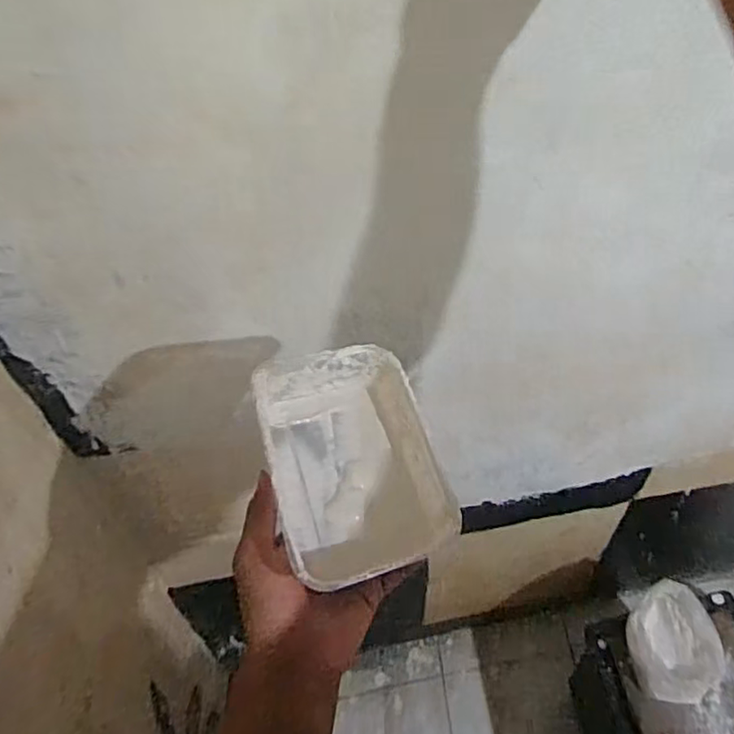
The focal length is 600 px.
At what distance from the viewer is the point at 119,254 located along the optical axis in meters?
0.544

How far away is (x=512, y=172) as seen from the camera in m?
0.505

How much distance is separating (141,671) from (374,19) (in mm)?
887

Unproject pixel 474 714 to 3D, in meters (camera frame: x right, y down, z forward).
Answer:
(0.236, 0.699, 1.353)

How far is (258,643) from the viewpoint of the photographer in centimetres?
41.0

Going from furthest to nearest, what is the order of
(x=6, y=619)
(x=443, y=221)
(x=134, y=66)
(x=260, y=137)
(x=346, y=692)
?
(x=346, y=692)
(x=6, y=619)
(x=443, y=221)
(x=260, y=137)
(x=134, y=66)

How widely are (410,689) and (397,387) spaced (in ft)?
3.622

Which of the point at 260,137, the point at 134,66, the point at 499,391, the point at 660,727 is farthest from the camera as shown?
the point at 660,727

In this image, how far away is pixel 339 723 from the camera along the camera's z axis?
135.4 centimetres

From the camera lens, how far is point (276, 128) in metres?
0.456

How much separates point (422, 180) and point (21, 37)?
0.964 ft

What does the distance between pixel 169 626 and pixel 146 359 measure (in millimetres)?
532

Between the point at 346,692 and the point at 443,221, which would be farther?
the point at 346,692

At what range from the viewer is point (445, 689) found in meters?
1.379

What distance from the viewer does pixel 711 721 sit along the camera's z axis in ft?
3.185

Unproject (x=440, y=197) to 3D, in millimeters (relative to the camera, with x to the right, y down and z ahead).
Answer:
(67, -155, 524)

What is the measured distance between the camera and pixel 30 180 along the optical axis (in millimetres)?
483

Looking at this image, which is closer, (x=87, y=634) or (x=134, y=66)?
(x=134, y=66)

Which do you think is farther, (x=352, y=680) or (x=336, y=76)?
(x=352, y=680)

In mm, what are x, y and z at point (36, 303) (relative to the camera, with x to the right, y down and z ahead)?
(-289, -64, 586)

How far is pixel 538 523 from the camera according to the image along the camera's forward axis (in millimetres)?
1326

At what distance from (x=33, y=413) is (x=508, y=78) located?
0.550 metres

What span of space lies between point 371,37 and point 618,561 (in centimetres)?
117.9
